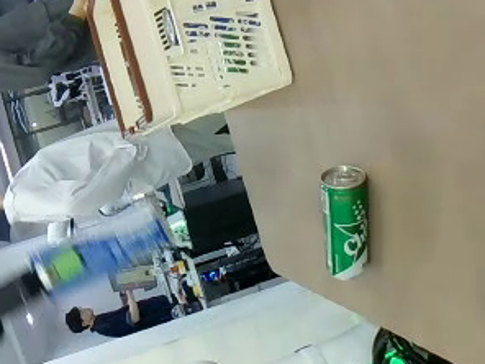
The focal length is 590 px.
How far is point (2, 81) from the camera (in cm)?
174.6
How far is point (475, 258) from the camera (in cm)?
50.5
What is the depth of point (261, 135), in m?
0.976
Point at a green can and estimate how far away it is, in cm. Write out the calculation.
Pixel: (346, 222)
Endpoints: (342, 166), (350, 277)
Size in the image = √((350 − 342)² + (277 − 166)²) = 111 px
Actual size ≈ 13.5 cm
Depth = focal length × actual size ÷ size in the image = 590 × 13.5 ÷ 111 = 71.8 cm
